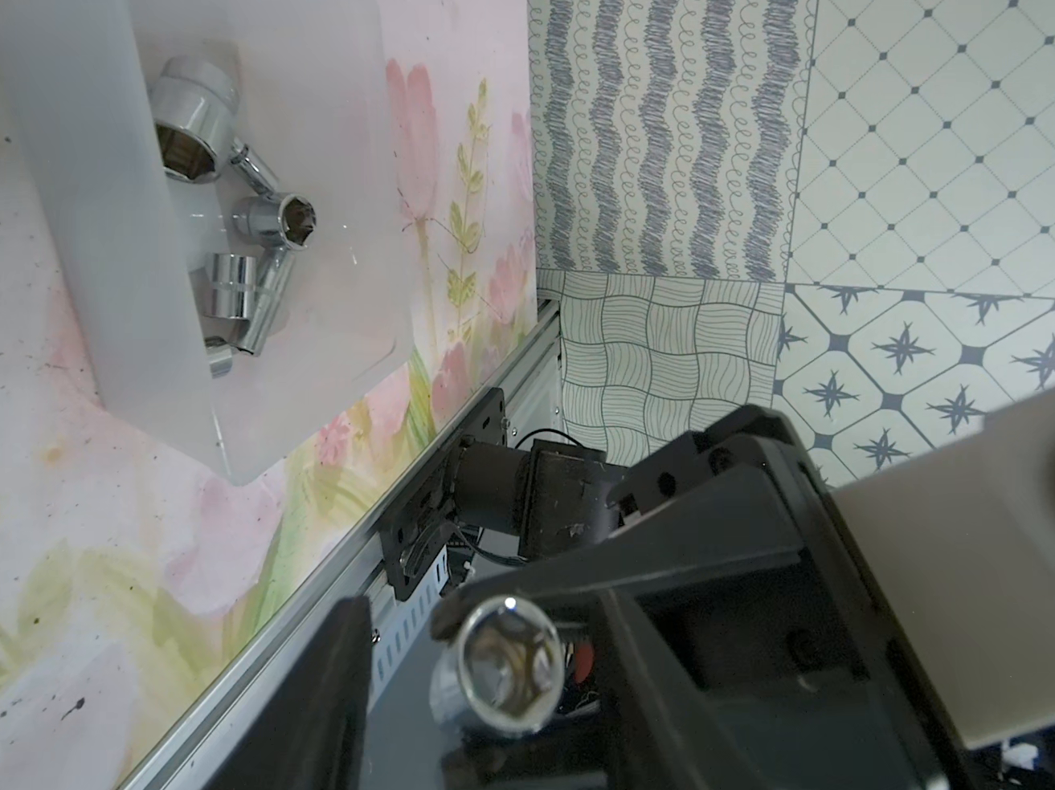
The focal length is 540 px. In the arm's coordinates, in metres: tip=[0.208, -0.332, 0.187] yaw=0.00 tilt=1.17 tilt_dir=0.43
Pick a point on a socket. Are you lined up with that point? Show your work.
Socket: at (497, 664)
Spot straight below the gripper: (481, 625)
Error right in the image ~ -0.003 m
Error up in the image ~ -0.004 m
Image right, in the arm's axes = (cos(yaw), sin(yaw)) = (cos(0.00), sin(0.00)) = (1.000, 0.000)
Image up, in the arm's axes = (-sin(yaw), cos(yaw)) = (0.000, 1.000)
Move = error right * image right + error up * image up = -0.003 * (1.000, 0.000) + (-0.004) * (0.000, 1.000) = (-0.003, -0.004) m
New position = tip + move = (0.208, -0.332) + (-0.003, -0.004) = (0.205, -0.336) m
Distance to move = sqrt((-0.003)**2 + (-0.004)**2) = 0.005 m
Lined up (within 0.02 m)? 0.005 < 0.02, so yes
